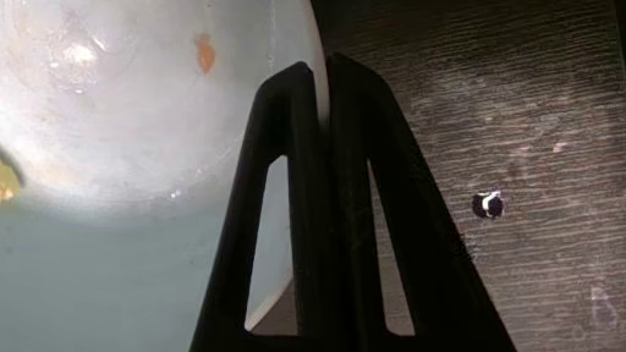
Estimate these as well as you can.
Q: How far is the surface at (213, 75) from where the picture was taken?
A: 17.8 centimeters.
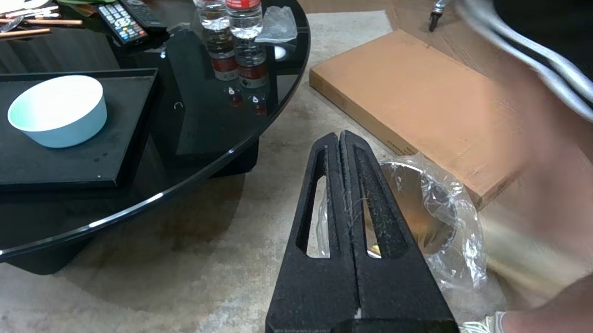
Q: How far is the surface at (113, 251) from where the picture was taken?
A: 88.4 centimeters.
